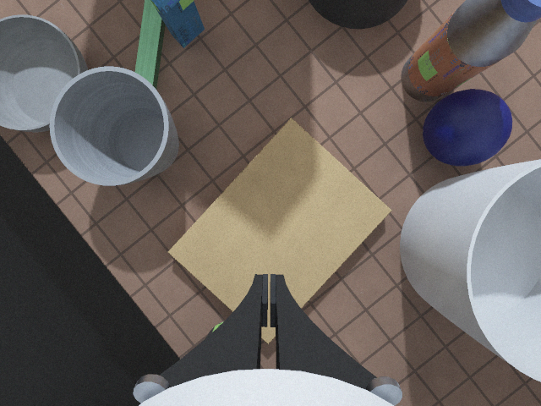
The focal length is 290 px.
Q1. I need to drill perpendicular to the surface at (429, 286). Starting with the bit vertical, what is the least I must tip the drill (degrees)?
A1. 87°

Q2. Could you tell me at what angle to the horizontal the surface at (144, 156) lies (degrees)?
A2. 0°

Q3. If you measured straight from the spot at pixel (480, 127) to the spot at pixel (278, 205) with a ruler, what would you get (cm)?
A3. 16.8 centimeters

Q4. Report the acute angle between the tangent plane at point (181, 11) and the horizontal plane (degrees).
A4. 90°

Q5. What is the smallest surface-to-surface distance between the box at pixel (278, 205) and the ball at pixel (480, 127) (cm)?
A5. 5.9 centimeters

